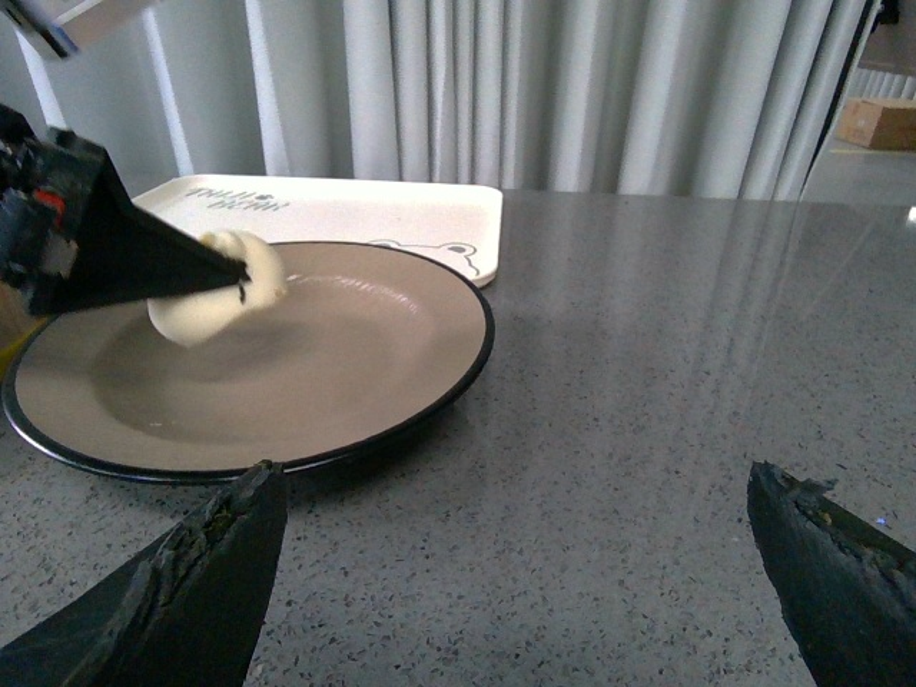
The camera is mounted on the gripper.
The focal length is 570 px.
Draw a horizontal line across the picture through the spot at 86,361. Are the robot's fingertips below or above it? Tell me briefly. The robot's fingertips appear below the spot at 86,361 in the picture.
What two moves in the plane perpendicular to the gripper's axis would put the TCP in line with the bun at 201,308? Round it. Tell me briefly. You'd move 0.13 m left and 0.05 m down.
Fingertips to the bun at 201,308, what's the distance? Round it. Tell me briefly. Roughly 0.22 m.
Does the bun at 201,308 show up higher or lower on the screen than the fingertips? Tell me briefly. In the shot, the bun at 201,308 appears higher than the fingertips.
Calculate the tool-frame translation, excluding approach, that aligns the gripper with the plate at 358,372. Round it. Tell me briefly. Move 0.06 m left and 0.09 m down.
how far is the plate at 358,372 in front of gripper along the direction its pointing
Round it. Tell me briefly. Approx. 0.18 m.
